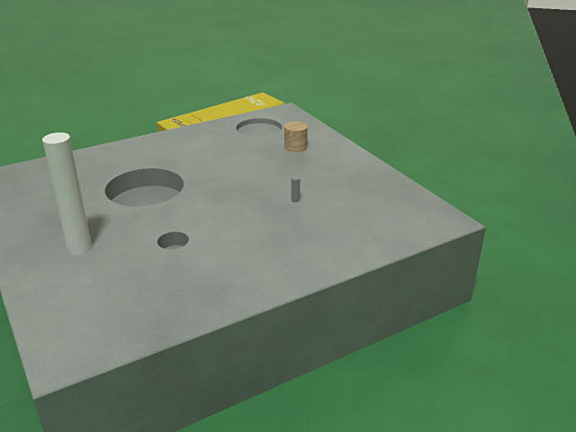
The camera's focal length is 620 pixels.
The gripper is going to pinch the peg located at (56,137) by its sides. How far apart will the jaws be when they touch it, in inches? 0.4
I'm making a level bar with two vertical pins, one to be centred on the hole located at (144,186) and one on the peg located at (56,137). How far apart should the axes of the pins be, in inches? 2.2
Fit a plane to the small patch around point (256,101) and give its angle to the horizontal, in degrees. 0
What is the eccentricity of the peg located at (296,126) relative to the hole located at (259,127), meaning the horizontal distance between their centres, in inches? 1.3
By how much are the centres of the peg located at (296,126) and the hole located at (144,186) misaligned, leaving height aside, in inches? 3.4
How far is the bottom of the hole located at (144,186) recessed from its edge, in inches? 0.4
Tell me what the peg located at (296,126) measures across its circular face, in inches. 0.5
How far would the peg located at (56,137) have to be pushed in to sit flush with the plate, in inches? 2.0
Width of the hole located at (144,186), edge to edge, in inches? 1.5
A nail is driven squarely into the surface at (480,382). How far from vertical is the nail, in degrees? 0
